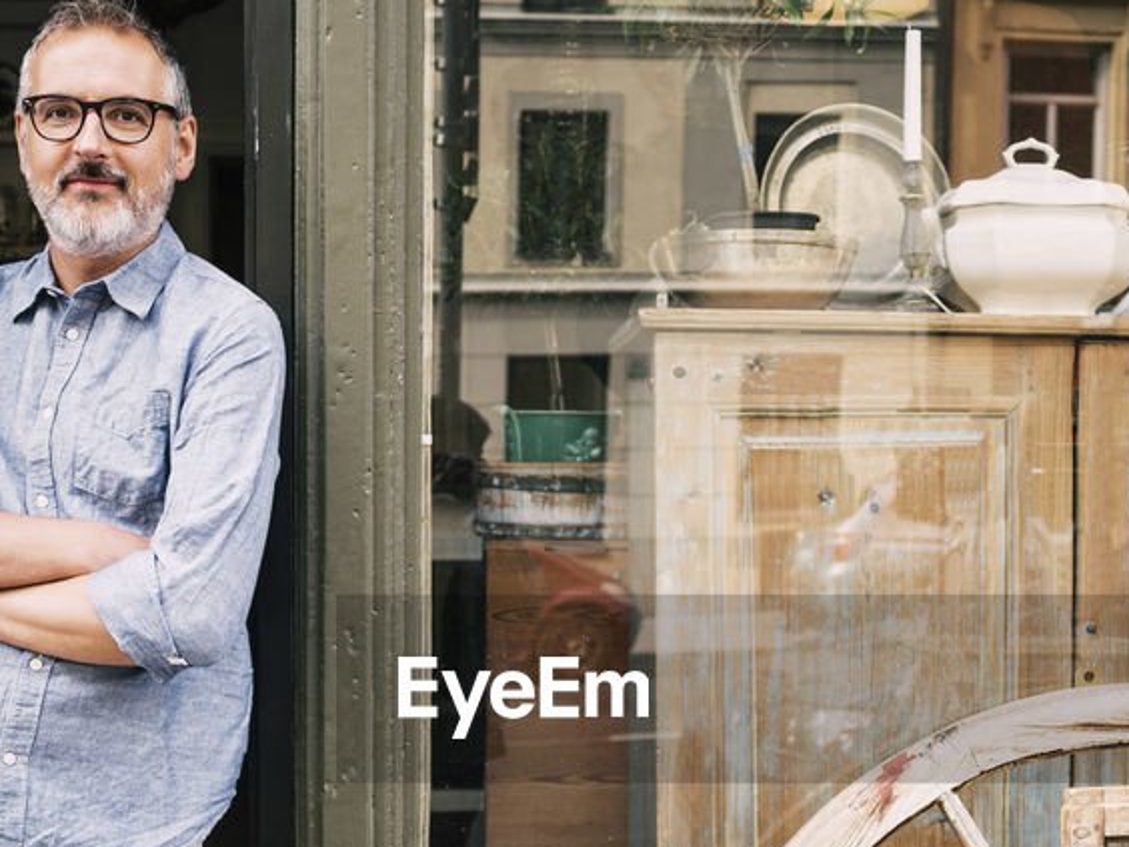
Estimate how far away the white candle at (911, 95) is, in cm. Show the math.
Edge pixels: (911, 25), (913, 165)
True size ~ 24.5 cm
Size in the image = sqrt((913 - 911)**2 + (165 - 25)**2) = 140 px
Focal length ~ 2020 px
Distance from the camera = focal length * true size / size in the image = 2020 * 24.5 / 140 = 353.5 cm
